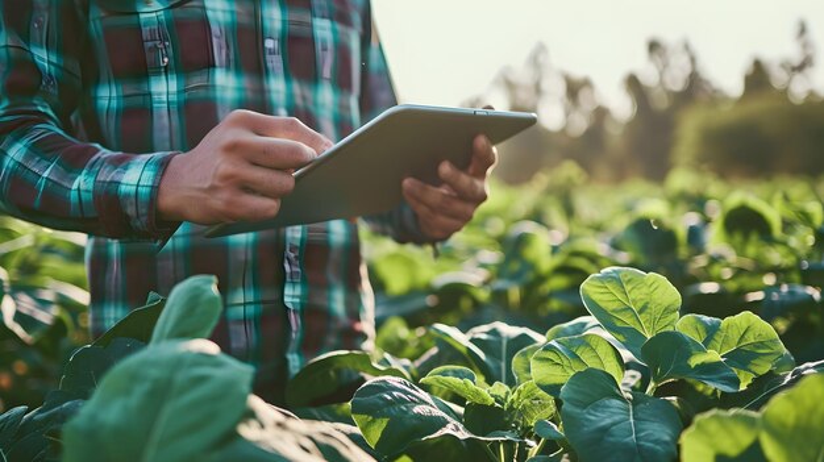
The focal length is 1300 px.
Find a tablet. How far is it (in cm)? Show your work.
Position in the image: (383, 162)
Opposite edges: (209, 236), (533, 115)
Apparent size = √((533 − 209)² + (236 − 115)²) = 346 px
Actual size ≈ 26.0 cm
Distance = focal length × actual size / apparent size = 1300 × 26.0 / 346 = 97.7 cm
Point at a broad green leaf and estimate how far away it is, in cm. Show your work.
Position in the image: (333, 377)
Opposite edges: (286, 391), (404, 371)
Apparent size = √((404 − 286)² + (391 − 371)²) = 120 px
Actual size ≈ 8.3 cm
Distance = focal length × actual size / apparent size = 1300 × 8.3 / 120 = 89.9 cm
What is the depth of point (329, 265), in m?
1.158
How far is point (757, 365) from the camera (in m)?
0.761
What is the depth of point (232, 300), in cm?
109.7
